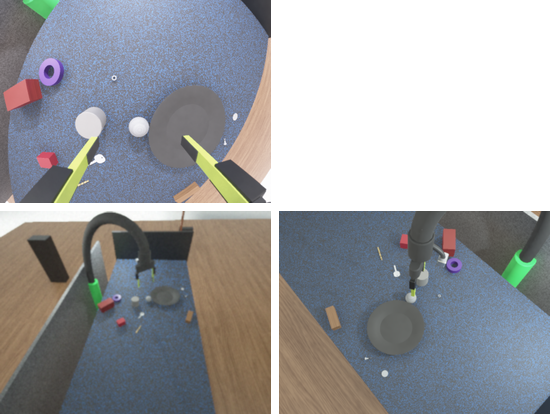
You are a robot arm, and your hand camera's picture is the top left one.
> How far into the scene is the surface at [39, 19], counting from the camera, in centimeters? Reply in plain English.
The depth of the surface at [39, 19] is 31.4 centimeters.
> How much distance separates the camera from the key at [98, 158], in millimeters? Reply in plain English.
The z-distance from the camera to the key at [98, 158] is 288 millimeters.
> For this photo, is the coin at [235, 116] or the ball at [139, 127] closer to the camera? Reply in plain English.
Between the coin at [235, 116] and the ball at [139, 127], the one closer to the camera is the ball.
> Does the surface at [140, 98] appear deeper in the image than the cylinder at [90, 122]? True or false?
true
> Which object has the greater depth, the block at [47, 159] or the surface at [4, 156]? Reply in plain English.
Checking the block at [47, 159] against the surface at [4, 156], the farther from the camera turns out to be the surface at [4, 156].
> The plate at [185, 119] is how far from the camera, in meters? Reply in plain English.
The range from the camera to the plate at [185, 119] is 0.285 meters.
